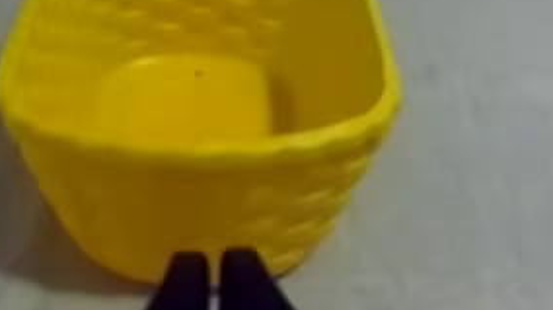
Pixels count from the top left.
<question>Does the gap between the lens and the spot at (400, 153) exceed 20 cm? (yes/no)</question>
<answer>yes</answer>
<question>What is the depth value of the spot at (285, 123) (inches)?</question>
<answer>Looks like 19.7 in.</answer>
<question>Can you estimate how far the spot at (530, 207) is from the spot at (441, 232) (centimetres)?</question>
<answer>I get 7.0 cm.</answer>
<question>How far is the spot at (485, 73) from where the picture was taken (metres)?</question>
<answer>0.571 m or so.</answer>
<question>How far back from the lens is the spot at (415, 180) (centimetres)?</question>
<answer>About 47.2 cm.</answer>
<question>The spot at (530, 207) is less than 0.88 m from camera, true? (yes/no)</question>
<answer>yes</answer>
